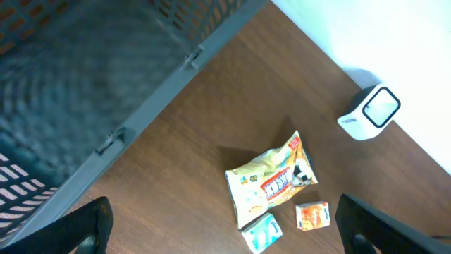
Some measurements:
From this photo, how wide is the orange box at column 312, row 212 in centimetres? Format: JSON
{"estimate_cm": 6}
Is the basket at column 102, row 57 farther from the camera than the orange box at column 312, row 212, or is it the other way around? Format: JSON
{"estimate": "orange box"}
